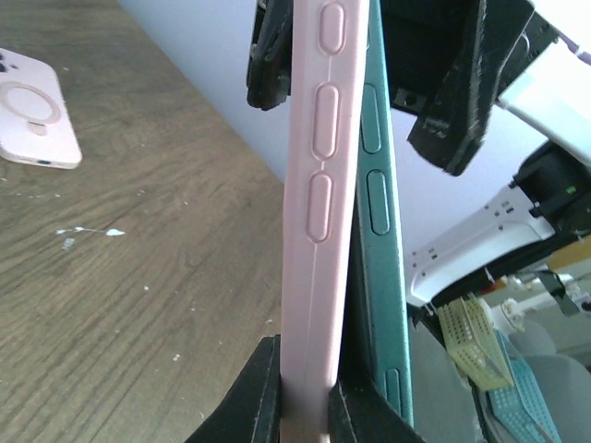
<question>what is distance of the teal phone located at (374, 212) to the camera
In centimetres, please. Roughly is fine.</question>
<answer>About 7 centimetres</answer>
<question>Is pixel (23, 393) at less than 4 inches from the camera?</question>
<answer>No</answer>
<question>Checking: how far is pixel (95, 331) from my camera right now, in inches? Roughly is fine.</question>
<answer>About 12 inches</answer>
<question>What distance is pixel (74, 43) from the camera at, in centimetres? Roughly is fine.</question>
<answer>About 51 centimetres</answer>
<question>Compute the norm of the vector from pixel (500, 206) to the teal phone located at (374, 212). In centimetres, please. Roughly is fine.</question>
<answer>About 43 centimetres</answer>
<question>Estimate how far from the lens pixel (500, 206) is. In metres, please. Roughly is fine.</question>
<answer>About 0.44 metres</answer>
